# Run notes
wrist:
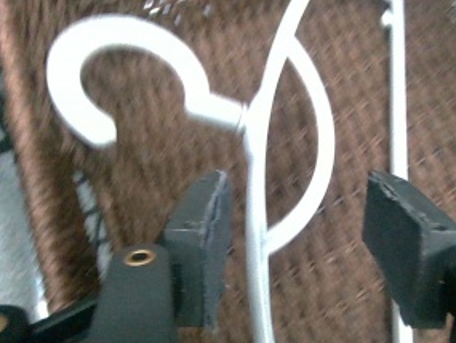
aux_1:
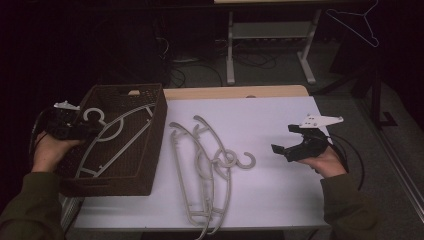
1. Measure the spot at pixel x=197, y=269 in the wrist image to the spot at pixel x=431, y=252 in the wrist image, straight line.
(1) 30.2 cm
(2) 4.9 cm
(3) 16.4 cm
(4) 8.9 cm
2
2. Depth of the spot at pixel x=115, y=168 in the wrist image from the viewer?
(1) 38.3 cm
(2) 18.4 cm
2
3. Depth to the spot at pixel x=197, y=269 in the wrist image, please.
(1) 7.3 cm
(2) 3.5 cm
1
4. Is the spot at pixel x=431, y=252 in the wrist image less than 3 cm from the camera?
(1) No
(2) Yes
1
